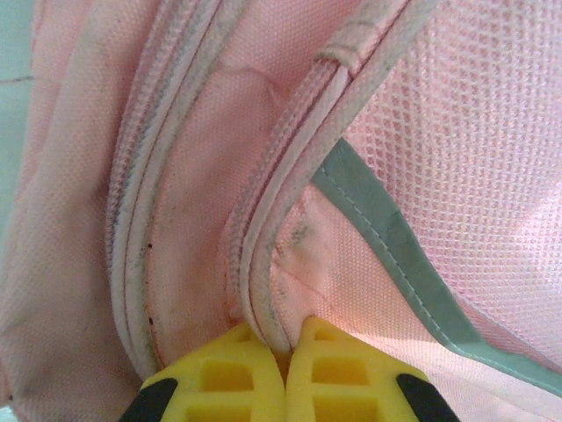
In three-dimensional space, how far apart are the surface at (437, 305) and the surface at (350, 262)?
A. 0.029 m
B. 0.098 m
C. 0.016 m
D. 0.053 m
A.

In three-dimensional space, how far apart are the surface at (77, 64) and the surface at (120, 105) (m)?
0.011 m

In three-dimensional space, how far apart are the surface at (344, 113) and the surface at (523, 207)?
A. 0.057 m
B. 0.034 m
A.

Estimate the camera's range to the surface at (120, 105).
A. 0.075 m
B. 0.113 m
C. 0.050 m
A.

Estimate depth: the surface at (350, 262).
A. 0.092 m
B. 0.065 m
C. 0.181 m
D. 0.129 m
A.

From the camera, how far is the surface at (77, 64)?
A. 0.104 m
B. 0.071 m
B.

